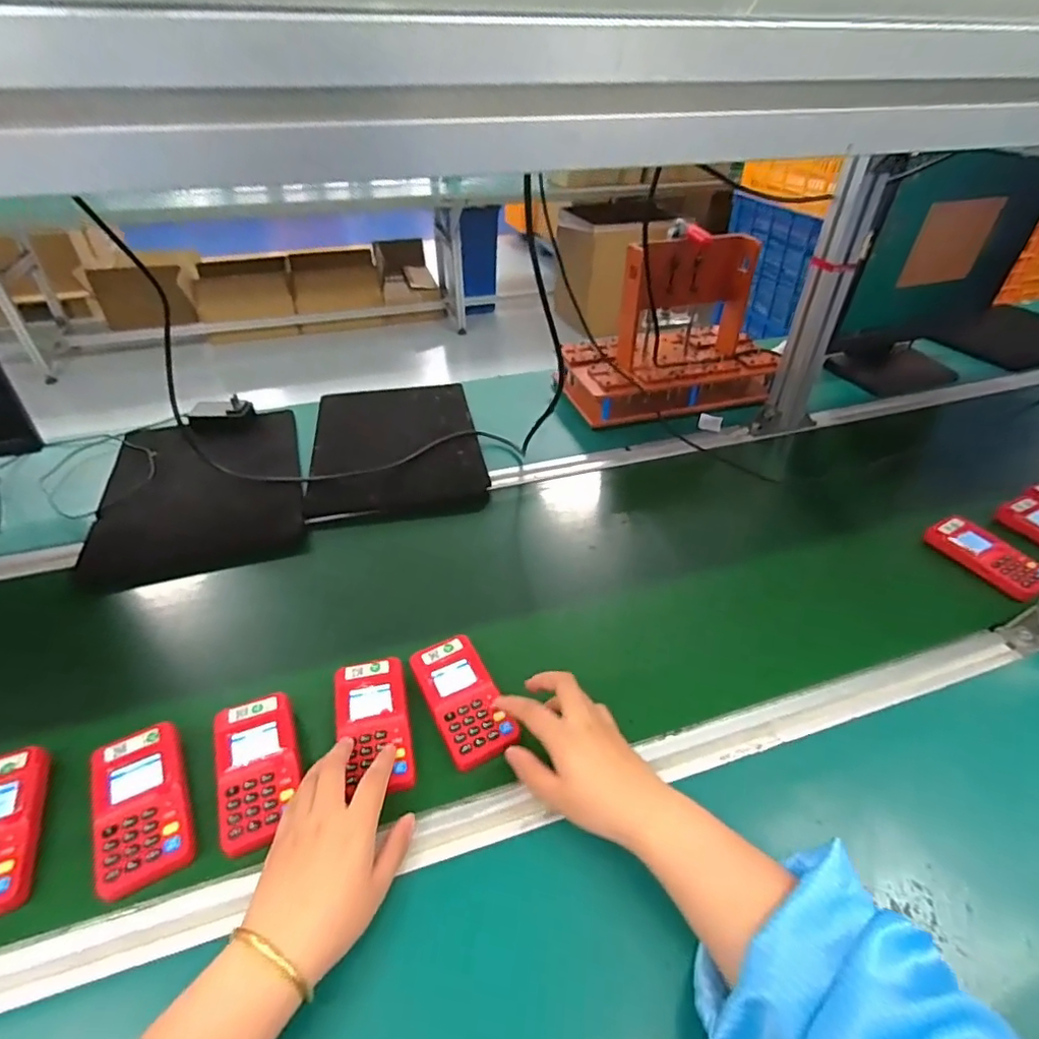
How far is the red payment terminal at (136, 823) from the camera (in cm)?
44.9
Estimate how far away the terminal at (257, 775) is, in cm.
47.6
